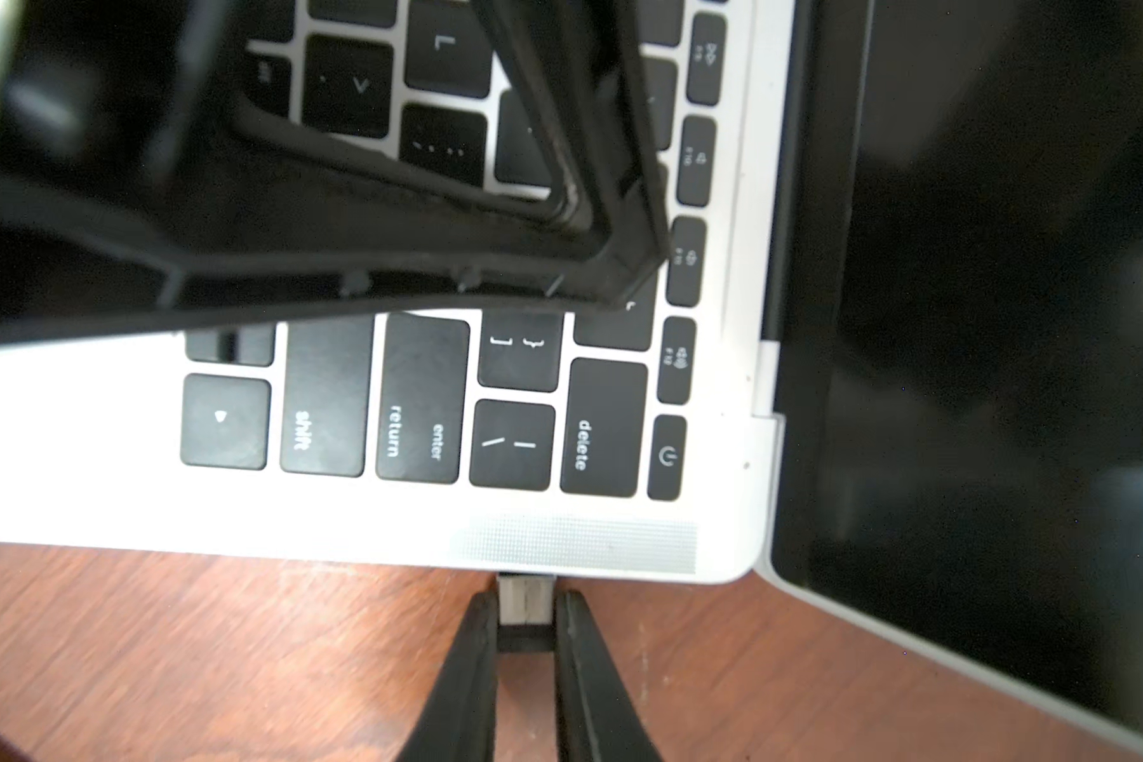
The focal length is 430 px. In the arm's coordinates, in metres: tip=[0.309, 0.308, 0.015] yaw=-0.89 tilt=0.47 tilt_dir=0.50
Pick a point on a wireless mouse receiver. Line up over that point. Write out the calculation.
Wireless mouse receiver: at (526, 594)
Going straight down, the gripper lands at: (540, 621)
Gap right in the picture ~ -0.003 m
Gap up in the picture ~ 0.006 m
Picture right, in the arm's axes = (cos(yaw), sin(yaw)) = (cos(-0.89), sin(-0.89)) = (0.629, -0.777)
Picture up, in the arm's axes = (-sin(yaw), cos(yaw)) = (0.777, 0.629)
Move = gap right * picture right + gap up * picture up = -0.003 * (0.629, -0.777) + 0.006 * (0.777, 0.629) = (0.003, 0.006) m
Goal = tip + move = (0.309, 0.308) + (0.003, 0.006) = (0.312, 0.314) m
Distance to move = sqrt(0.003**2 + 0.006**2) = 0.007 m
Already lined up (within 0.02 m)? 0.007 < 0.02, so yes
